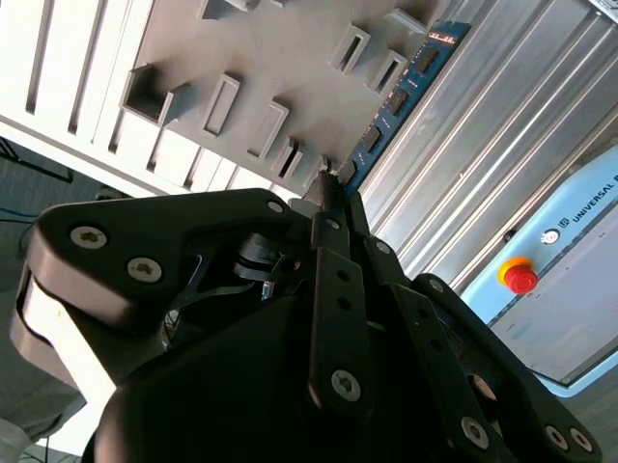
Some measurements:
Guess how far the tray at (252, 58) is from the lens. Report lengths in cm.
Approx. 32.7 cm.

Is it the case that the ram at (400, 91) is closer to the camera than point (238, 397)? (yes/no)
No.

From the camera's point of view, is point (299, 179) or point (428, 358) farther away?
Point (299, 179).

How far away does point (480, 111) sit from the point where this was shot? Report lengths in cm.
Approx. 35.0 cm.

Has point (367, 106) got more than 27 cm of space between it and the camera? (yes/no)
Yes.

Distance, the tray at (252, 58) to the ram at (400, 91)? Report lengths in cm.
Approx. 21.5 cm.

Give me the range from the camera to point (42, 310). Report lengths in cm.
Approx. 7.8 cm.

